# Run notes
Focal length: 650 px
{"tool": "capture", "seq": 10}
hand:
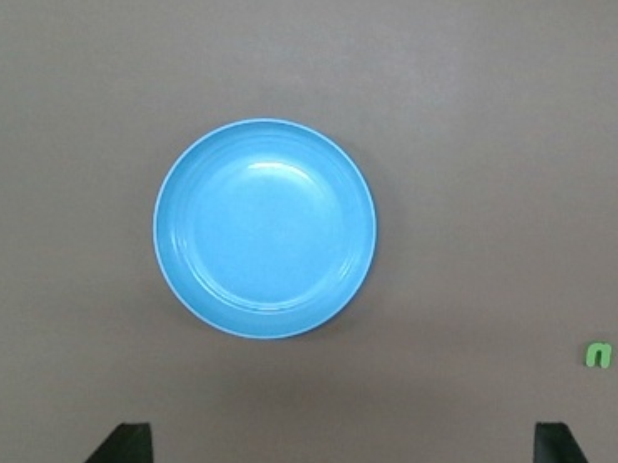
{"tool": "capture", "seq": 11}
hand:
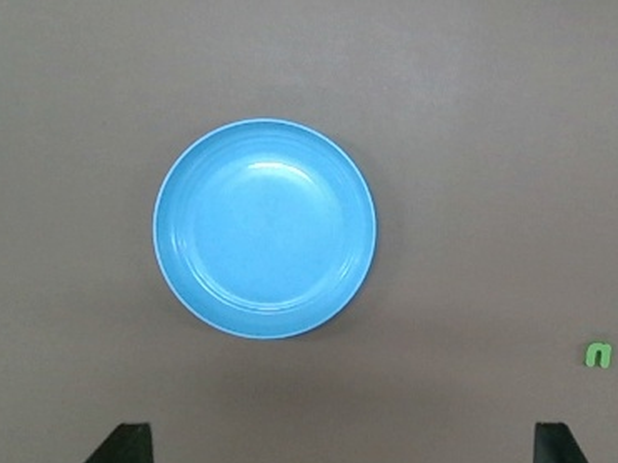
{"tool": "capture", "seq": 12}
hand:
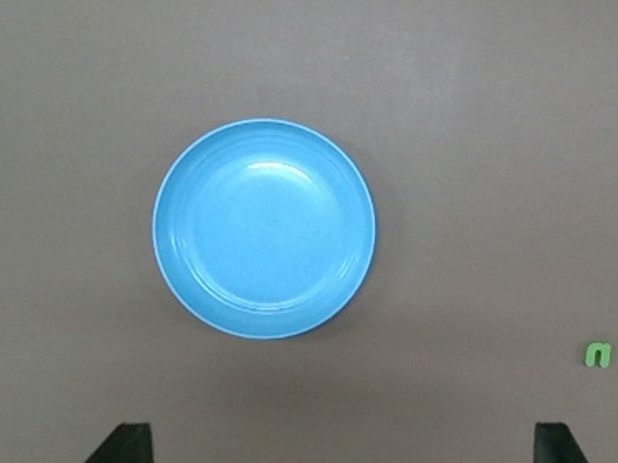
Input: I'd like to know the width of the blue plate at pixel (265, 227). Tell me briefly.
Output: The blue plate at pixel (265, 227) is roughly 20.0 centimeters across.
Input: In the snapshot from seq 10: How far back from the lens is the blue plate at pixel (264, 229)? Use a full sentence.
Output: As far as I can tell, the blue plate at pixel (264, 229) is 59.6 centimeters from the camera.
